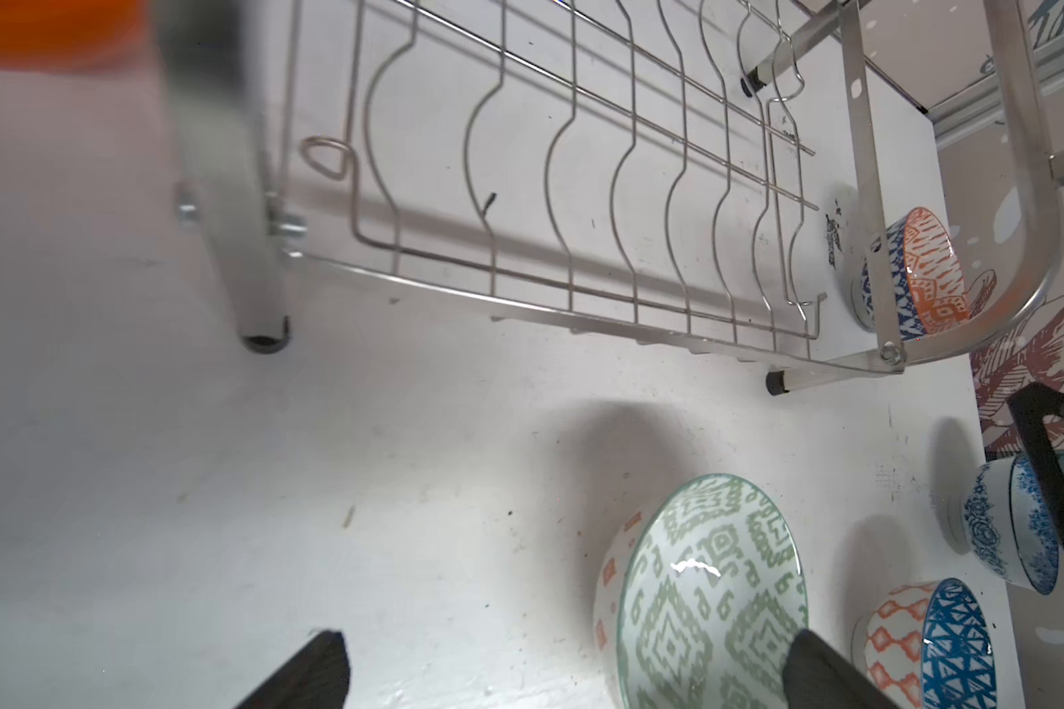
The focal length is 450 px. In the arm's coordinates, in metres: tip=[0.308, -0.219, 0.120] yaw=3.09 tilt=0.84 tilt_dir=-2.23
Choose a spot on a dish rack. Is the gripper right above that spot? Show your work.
Dish rack: pixel (532, 166)
Going straight down, the gripper lands at: (415, 575)
Error right in the image ≈ 0.046 m
Error up in the image ≈ 0.185 m
Image right, in the arm's axes = (cos(yaw), sin(yaw)) = (cos(3.09), sin(3.09)) = (-0.999, 0.052)
Image up, in the arm's axes = (-sin(yaw), cos(yaw)) = (-0.052, -0.999)
Move = error right · image right + error up · image up = 0.046 · (-0.999, 0.052) + 0.185 · (-0.052, -0.999) = (-0.056, -0.182) m
Target = tip + move = (0.308, -0.219) + (-0.056, -0.182) = (0.252, -0.401) m
Distance to move = √((-0.056)² + (-0.182)²) = 0.190 m
Lined up (within 0.02 m)? 0.190 ≥ 0.02, so no
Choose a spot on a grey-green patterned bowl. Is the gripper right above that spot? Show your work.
Grey-green patterned bowl: pixel (710, 613)
Going straight down, the gripper lands at: (415, 575)
Error right in the image ≈ 0.157 m
Error up in the image ≈ -0.031 m
Image right, in the arm's axes = (cos(yaw), sin(yaw)) = (cos(3.09), sin(3.09)) = (-0.999, 0.052)
Image up, in the arm's axes = (-sin(yaw), cos(yaw)) = (-0.052, -0.999)
Move = error right · image right + error up · image up = 0.157 · (-0.999, 0.052) + (-0.031) · (-0.052, -0.999) = (-0.155, 0.039) m
Target = tip + move = (0.308, -0.219) + (-0.155, 0.039) = (0.153, -0.180) m
Distance to move = √((-0.155)² + 0.039²) = 0.160 m
Lined up (within 0.02 m)? 0.160 ≥ 0.02, so no
